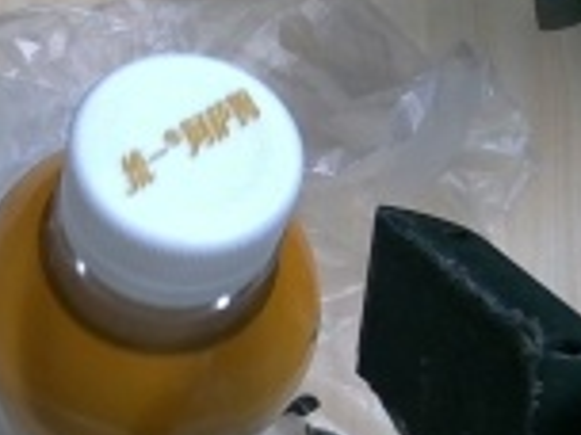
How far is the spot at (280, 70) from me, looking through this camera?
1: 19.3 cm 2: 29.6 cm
2
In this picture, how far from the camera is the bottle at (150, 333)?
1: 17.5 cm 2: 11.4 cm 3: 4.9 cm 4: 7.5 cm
2
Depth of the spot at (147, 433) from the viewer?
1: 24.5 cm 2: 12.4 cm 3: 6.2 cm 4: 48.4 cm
2
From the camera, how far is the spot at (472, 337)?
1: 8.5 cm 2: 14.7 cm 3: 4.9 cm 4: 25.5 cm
1
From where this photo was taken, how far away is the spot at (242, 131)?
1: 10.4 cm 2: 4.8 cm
1
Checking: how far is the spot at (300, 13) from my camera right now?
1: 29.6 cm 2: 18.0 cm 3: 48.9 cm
1
